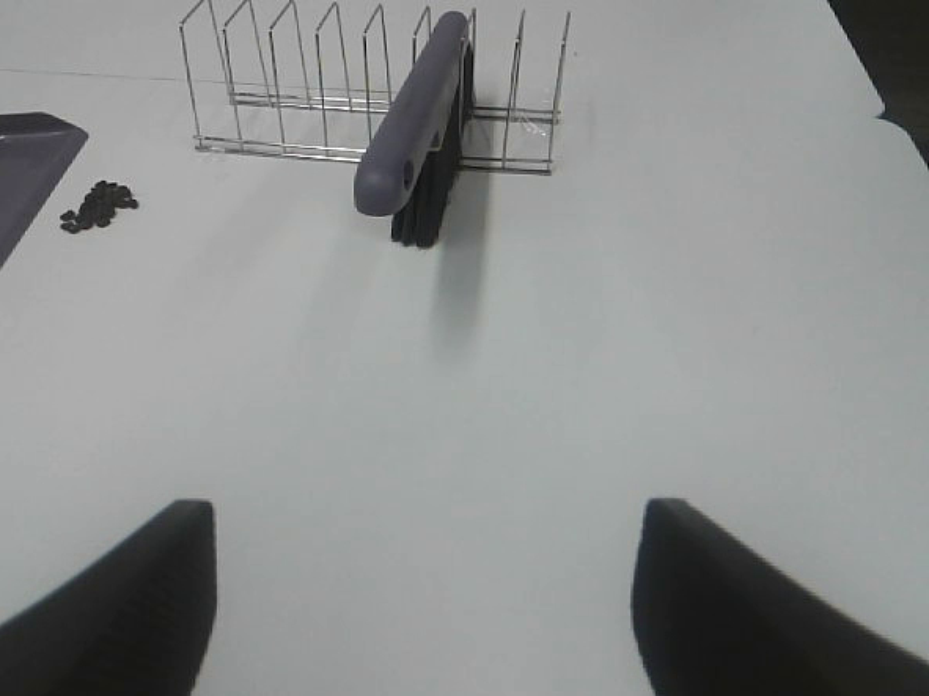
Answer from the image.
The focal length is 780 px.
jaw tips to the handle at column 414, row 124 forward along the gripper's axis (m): 0.364
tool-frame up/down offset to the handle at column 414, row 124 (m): up by 0.032
